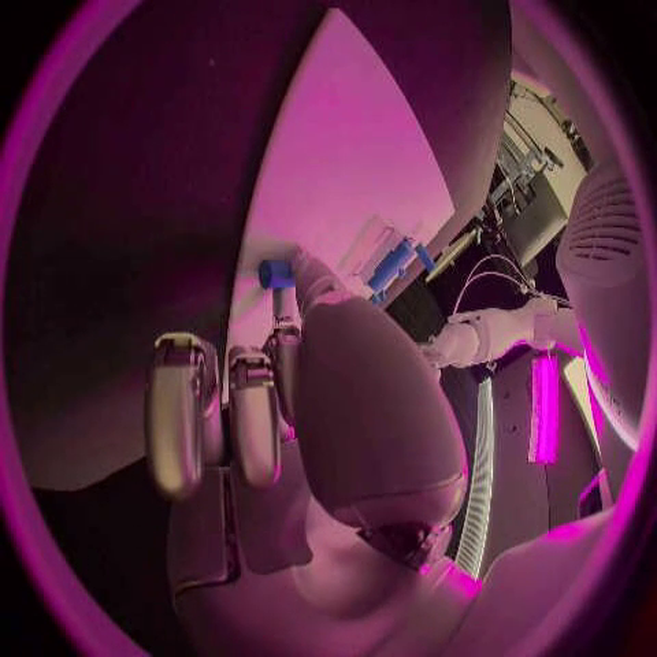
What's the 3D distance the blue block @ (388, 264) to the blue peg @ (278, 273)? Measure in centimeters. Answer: 12.8
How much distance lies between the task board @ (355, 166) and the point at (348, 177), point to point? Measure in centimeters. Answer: 0.7
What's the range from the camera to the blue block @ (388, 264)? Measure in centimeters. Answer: 18.8
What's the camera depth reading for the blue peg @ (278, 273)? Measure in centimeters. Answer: 11.1
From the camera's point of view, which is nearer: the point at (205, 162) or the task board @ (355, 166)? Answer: point at (205, 162)
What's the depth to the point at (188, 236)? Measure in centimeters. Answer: 6.5
